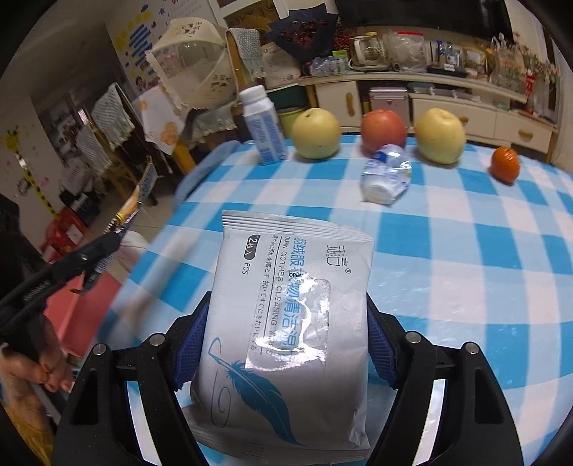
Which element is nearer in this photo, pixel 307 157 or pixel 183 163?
pixel 307 157

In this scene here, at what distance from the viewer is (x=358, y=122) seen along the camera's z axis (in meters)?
1.137

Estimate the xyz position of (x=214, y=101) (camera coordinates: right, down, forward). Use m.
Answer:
(-0.448, -0.820, 1.101)

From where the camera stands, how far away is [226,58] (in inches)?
35.31

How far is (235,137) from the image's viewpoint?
1701mm

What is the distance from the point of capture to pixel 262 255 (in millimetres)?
115

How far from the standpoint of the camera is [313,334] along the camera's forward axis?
8.8 centimetres

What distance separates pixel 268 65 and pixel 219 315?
1.578m

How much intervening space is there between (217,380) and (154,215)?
1652mm

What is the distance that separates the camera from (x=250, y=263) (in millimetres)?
112

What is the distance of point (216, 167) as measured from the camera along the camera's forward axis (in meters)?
0.438

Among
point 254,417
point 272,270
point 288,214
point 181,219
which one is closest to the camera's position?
point 254,417

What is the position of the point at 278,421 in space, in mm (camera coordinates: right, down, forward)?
(-4, 77, 68)

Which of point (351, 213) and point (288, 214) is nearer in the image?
point (351, 213)

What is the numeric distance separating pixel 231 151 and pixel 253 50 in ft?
3.612

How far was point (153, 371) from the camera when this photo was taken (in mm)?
53

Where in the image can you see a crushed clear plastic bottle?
(387, 174)

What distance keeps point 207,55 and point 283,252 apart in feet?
5.574
